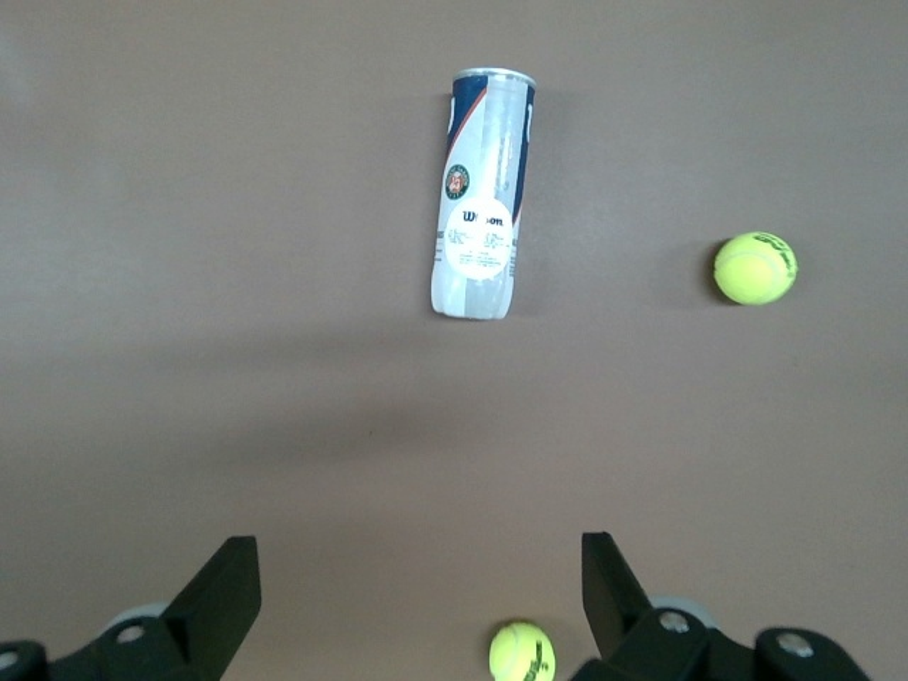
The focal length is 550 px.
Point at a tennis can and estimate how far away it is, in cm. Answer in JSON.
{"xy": [484, 192], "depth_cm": 47.1}
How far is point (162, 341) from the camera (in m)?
0.560
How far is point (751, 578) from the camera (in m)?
0.579
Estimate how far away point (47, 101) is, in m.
0.531
